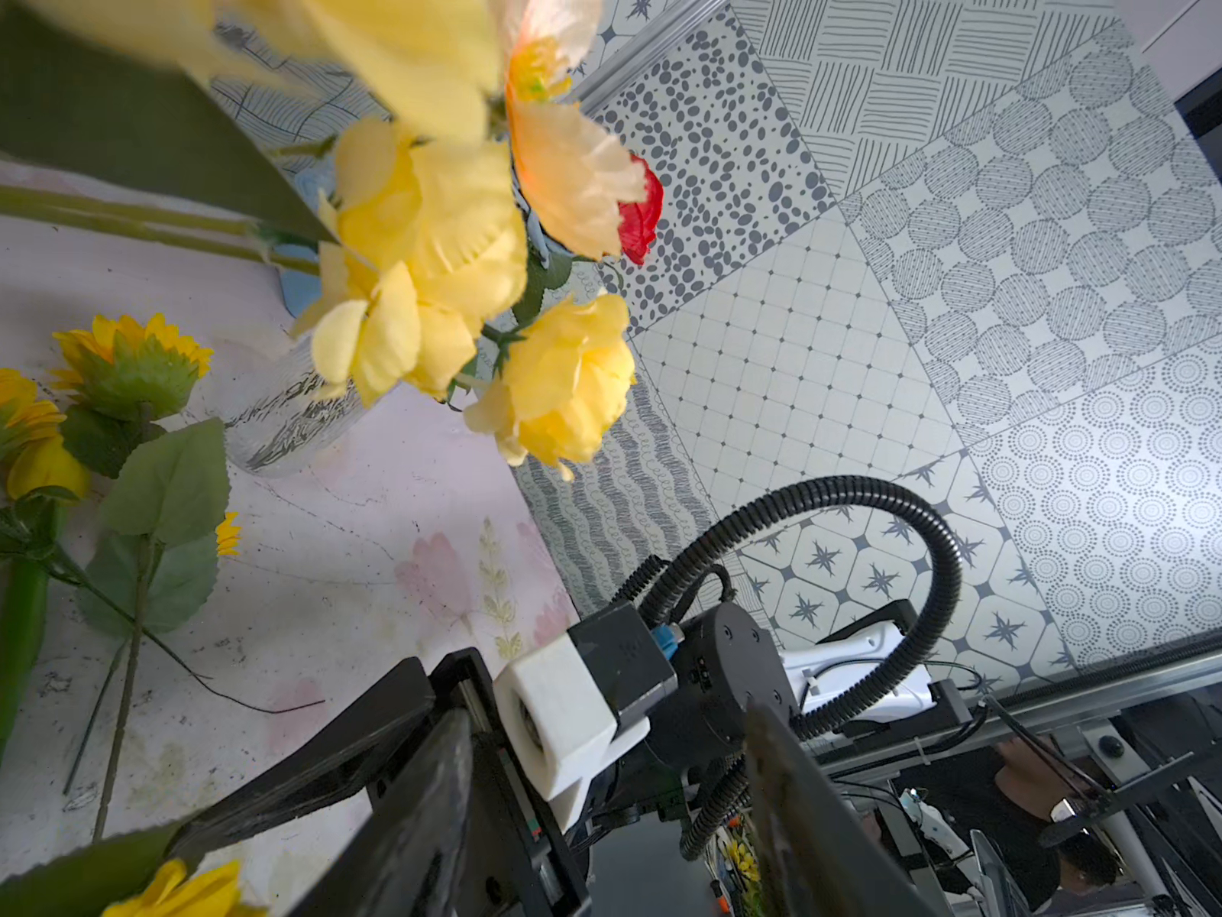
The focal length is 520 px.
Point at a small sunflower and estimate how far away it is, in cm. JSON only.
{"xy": [134, 364], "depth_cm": 35.3}
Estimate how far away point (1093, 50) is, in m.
0.597
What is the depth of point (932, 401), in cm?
68.8
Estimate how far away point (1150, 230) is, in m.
0.594
